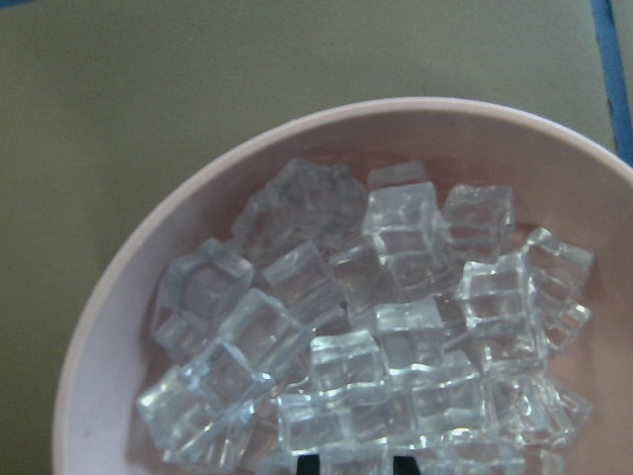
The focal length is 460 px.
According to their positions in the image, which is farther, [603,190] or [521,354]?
[521,354]

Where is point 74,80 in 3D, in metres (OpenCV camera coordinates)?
(-0.109, -0.070, 0.206)

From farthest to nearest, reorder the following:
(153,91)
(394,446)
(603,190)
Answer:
(153,91), (394,446), (603,190)

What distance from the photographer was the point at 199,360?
15.8 cm

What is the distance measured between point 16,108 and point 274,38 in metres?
0.12

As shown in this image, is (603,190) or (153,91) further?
(153,91)

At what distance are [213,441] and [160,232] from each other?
0.266 ft

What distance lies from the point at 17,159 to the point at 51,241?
0.131 feet

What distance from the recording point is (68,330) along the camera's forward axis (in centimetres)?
21.6

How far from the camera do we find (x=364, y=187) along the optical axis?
0.16m

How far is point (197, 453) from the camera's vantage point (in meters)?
0.16

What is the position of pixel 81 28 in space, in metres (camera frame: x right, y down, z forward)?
(-0.105, -0.093, 0.204)

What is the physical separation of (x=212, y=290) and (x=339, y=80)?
0.380 ft

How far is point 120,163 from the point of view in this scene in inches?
8.29

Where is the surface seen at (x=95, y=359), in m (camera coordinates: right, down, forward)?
(-0.062, 0.035, 0.128)

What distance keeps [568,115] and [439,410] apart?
0.16 meters

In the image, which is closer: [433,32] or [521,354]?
[521,354]

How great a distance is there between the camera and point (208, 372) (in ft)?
0.52

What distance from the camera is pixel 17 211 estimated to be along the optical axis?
209 mm

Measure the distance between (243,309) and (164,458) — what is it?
5.6 cm

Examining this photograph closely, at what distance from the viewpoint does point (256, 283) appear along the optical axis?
0.17 meters

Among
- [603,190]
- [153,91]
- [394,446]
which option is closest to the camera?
[603,190]

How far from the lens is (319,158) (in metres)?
0.15
